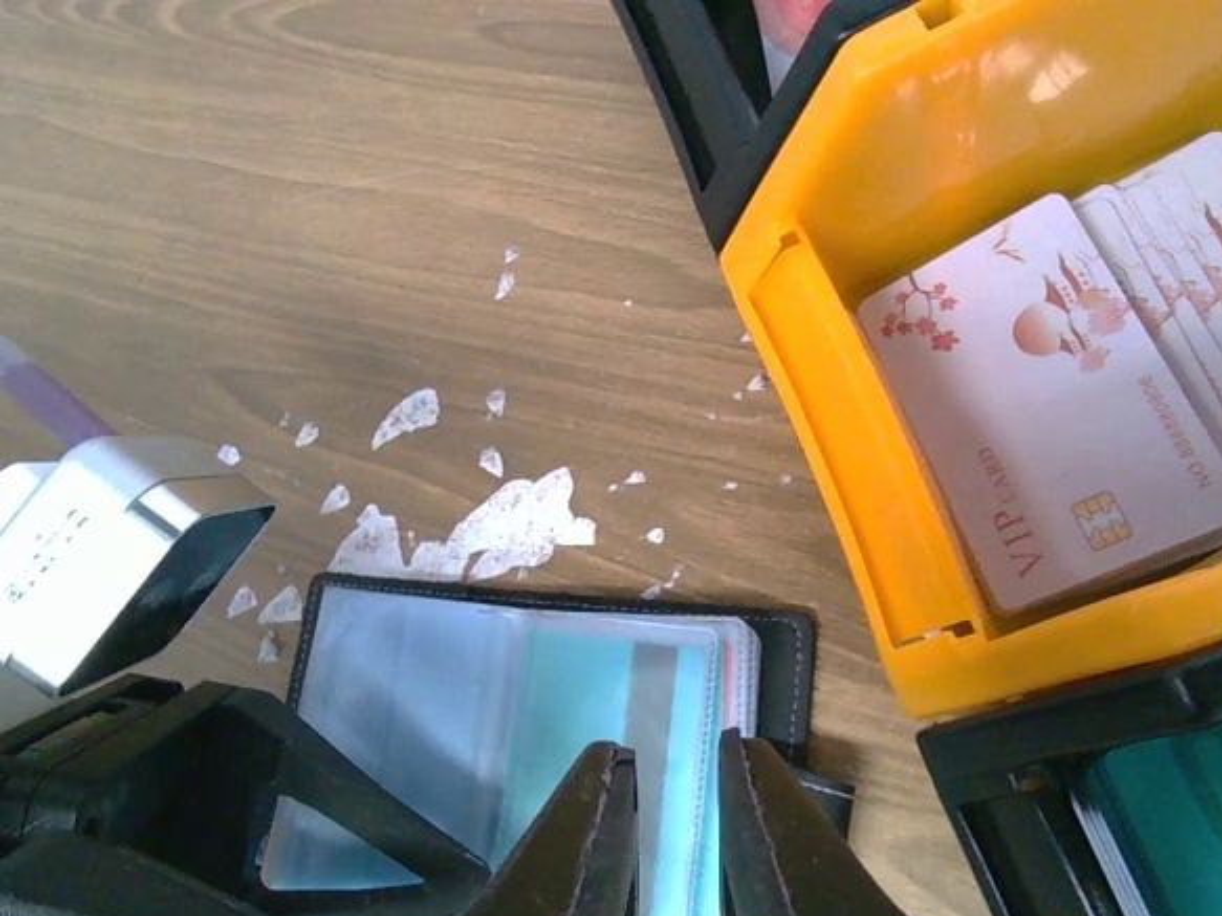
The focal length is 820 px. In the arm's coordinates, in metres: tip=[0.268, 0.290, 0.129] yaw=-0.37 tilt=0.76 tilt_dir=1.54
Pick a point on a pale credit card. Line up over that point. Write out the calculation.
Pale credit card: pixel (1074, 460)
Where the gripper would land: (821, 748)
Offset right in the image ≈ 0.063 m
Offset up in the image ≈ 0.063 m
Image right, in the arm's axes = (cos(yaw), sin(yaw)) = (cos(-0.37), sin(-0.37)) = (0.932, -0.362)
Image up, in the arm's axes = (-sin(yaw), cos(yaw)) = (0.362, 0.932)
Move = offset right × image right + offset up × image up = 0.063 × (0.932, -0.362) + 0.063 × (0.362, 0.932) = (0.082, 0.036) m
New position = tip + move = (0.268, 0.290) + (0.082, 0.036) = (0.350, 0.326) m
Distance to move = √(0.082² + 0.036²) = 0.090 m
Lined up before moving (within 0.02 m)? 0.090 ≥ 0.02, so no
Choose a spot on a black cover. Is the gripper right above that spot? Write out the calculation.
Black cover: pixel (784, 629)
Where the gripper would land: (821, 748)
Offset right in the image ≈ -0.007 m
Offset up in the image ≈ 0.029 m
Image right, in the arm's axes = (cos(yaw), sin(yaw)) = (cos(-0.37), sin(-0.37)) = (0.932, -0.362)
Image up, in the arm's axes = (-sin(yaw), cos(yaw)) = (0.362, 0.932)
Move = offset right × image right + offset up × image up = -0.007 × (0.932, -0.362) + 0.029 × (0.362, 0.932) = (0.004, 0.030) m
New position = tip + move = (0.268, 0.290) + (0.004, 0.030) = (0.272, 0.320) m
Distance to move = √(0.004² + 0.030²) = 0.030 m
Lined up (within 0.02 m)? 0.030 ≥ 0.02, so no
